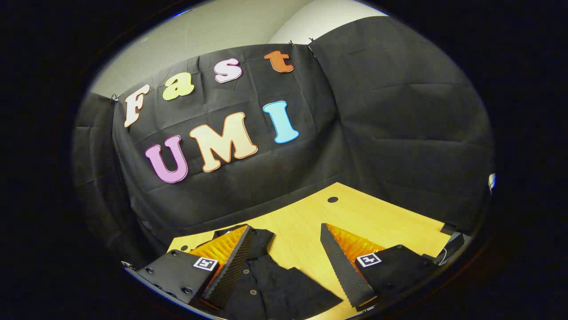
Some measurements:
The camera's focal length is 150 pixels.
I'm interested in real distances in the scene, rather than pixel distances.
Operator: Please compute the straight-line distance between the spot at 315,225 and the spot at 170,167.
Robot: The distance is about 87.6 cm.
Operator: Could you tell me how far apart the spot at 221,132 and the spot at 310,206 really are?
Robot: About 67.1 cm apart.
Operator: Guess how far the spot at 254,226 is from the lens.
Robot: About 64.2 cm from the camera.
